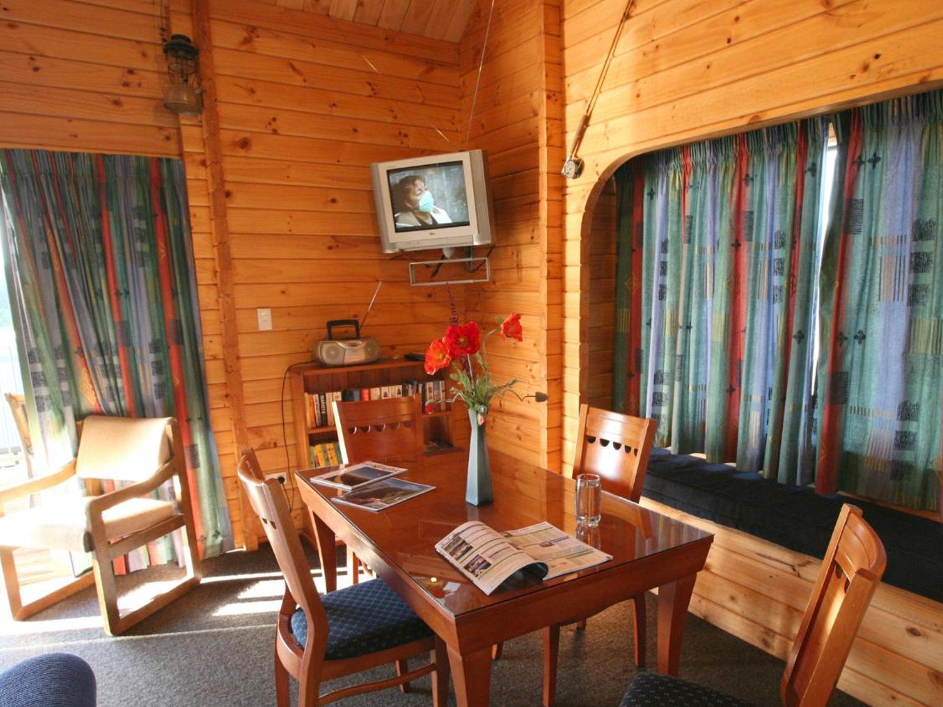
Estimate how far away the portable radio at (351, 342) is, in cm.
349.6
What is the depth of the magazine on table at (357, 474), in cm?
234.0
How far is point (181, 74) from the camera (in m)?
3.06
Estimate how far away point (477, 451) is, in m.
2.04
